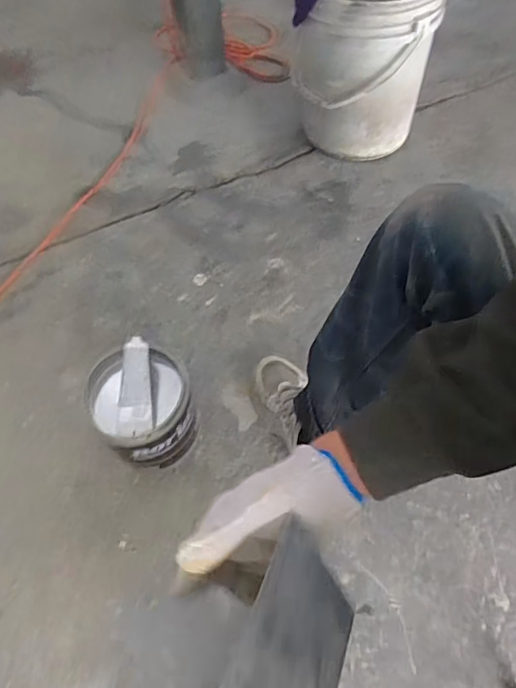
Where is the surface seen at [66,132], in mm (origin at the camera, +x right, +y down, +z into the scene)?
(-505, -562, 1279)

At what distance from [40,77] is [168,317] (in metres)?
0.966

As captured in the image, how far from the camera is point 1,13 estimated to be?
4.846 feet

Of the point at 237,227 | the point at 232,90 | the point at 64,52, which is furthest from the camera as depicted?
the point at 64,52

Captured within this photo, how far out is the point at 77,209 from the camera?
1.088 meters

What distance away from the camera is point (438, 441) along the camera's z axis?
1.298 feet

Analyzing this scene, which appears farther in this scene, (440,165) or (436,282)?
(440,165)

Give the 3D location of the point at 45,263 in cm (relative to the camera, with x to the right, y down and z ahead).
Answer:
(-43.3, -16.7, 101.9)

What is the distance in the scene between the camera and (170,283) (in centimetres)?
101.2

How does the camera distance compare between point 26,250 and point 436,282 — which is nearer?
point 436,282

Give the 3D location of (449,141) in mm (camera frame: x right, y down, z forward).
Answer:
(484, -515, 1221)

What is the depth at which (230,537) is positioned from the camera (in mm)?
355

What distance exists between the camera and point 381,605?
2.467 ft

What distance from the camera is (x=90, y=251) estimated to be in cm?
103.6

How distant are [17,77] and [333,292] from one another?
116.5 centimetres

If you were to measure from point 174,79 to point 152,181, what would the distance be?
0.367 metres

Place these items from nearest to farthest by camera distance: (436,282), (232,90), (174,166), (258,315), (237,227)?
(436,282)
(258,315)
(237,227)
(174,166)
(232,90)

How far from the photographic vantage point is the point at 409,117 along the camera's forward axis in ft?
3.749

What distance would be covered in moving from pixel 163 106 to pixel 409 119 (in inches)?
27.67

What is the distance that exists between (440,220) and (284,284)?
552 millimetres

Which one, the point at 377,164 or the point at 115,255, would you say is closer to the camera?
the point at 115,255

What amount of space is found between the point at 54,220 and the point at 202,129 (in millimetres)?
458

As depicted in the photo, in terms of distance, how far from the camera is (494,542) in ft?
2.529
